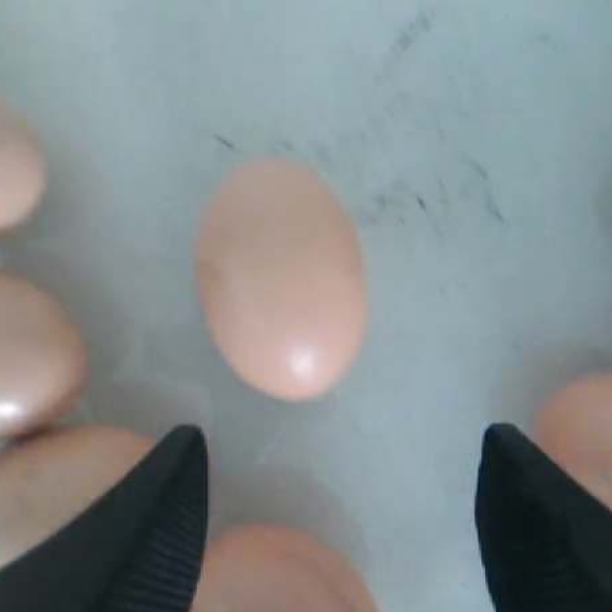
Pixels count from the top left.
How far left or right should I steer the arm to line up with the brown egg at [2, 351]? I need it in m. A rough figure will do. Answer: 0.08m to the left.
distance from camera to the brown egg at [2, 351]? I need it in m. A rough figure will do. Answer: Around 0.16m.
